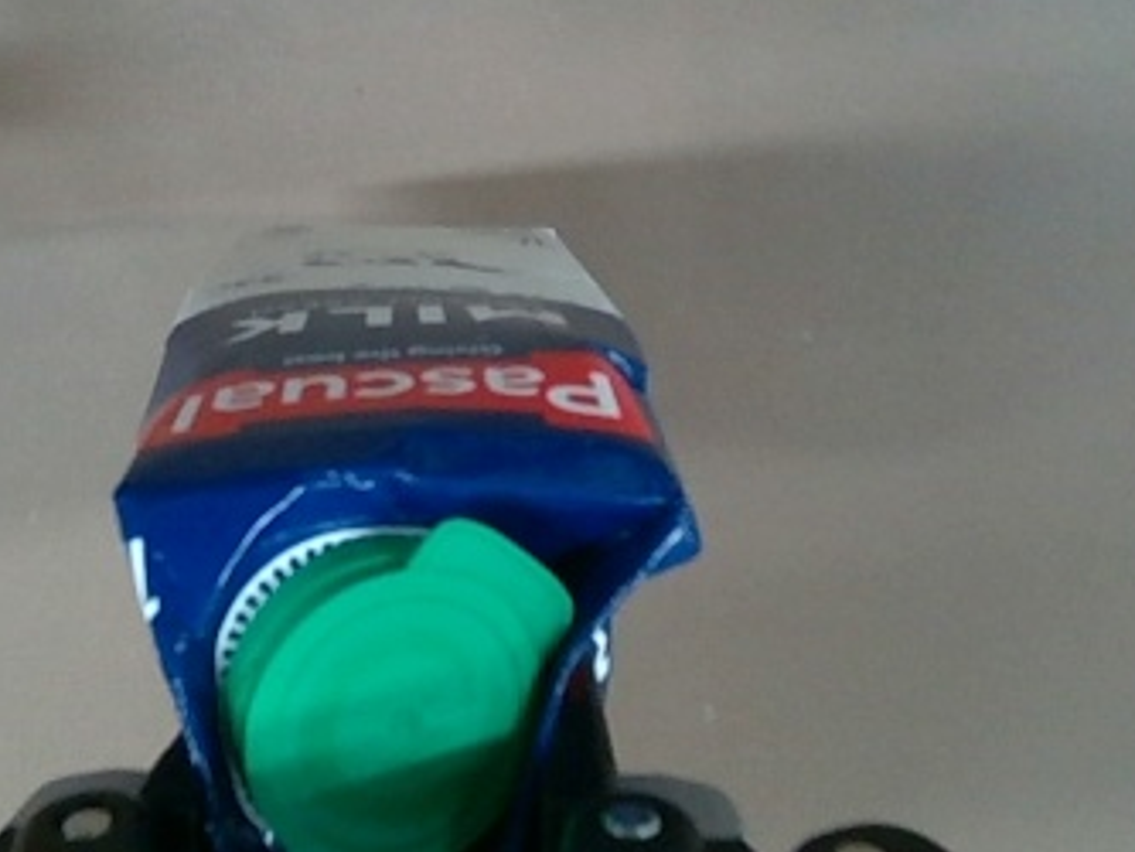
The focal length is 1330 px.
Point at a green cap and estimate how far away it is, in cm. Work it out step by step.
Position in the image: (383, 673)
Opposite edges: (235, 643), (521, 744)
Size in pixels = sqrt((521 - 235)^2 + (744 - 643)^2) = 303 px
True size ≈ 2.8 cm
Distance = focal length * true size / size in pixels = 1330 * 2.8 / 303 = 12.3 cm
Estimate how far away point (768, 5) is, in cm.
37.8
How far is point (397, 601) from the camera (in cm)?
12.1
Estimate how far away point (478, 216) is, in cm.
38.9
